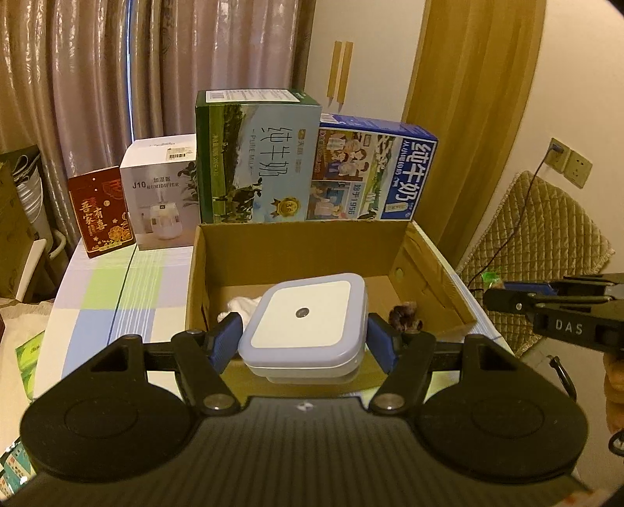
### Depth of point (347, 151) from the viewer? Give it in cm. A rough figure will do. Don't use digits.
fifty-five centimetres

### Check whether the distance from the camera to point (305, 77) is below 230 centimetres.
yes

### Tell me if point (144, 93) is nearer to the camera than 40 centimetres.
no

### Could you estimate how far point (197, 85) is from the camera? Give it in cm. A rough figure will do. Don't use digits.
one hundred thirteen centimetres

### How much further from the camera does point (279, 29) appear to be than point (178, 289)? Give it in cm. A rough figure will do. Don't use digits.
fifty-nine centimetres

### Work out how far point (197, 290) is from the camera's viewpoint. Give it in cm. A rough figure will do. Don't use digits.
thirty-three centimetres

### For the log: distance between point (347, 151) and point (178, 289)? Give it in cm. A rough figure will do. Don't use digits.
forty-one centimetres

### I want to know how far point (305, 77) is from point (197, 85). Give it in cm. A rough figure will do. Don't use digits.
fifty-two centimetres

